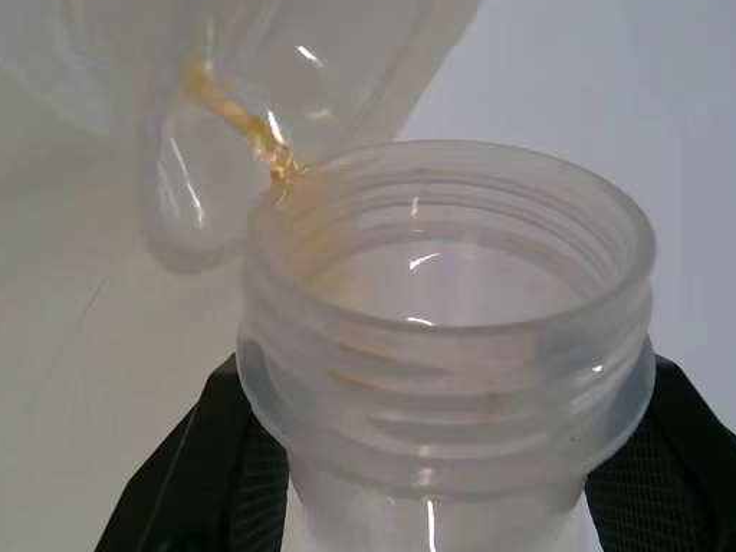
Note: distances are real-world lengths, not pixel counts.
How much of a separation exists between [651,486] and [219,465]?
0.052 meters

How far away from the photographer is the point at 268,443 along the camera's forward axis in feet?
0.223

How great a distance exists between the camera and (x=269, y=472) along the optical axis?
6.9 centimetres

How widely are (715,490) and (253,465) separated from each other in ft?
0.170

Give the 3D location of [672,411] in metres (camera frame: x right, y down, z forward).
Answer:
(0.038, 0.017, 0.069)

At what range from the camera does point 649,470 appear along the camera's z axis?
0.067 m

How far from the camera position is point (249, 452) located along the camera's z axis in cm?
6.5

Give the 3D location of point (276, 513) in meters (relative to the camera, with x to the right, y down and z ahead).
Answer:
(-0.012, 0.031, 0.072)

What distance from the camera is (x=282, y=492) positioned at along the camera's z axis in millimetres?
74

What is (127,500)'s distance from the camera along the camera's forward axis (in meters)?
0.063

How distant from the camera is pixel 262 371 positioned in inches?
2.85

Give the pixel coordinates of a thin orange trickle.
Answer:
[249, 114]

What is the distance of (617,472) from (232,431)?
5.0 centimetres

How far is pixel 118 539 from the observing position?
0.200 ft
